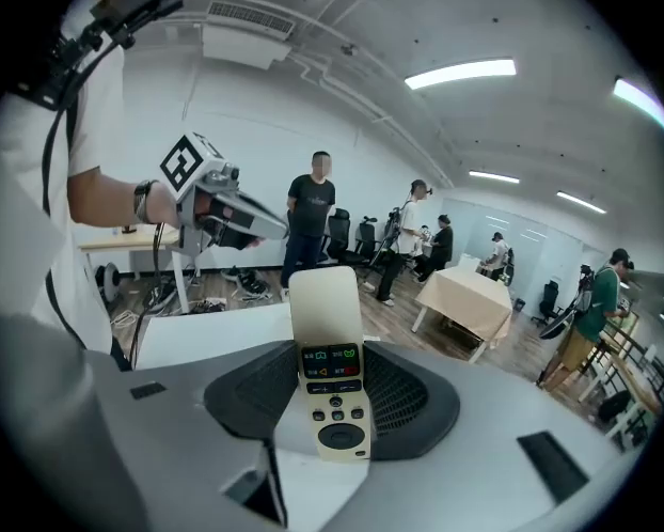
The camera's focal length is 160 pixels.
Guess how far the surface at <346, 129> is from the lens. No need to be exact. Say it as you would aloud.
eight feet
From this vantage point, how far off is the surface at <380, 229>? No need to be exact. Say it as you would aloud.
twelve feet
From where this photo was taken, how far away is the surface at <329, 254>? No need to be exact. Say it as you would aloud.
nine feet
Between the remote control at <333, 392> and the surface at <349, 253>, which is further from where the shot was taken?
the surface at <349, 253>
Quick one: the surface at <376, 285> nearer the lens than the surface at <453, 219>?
yep
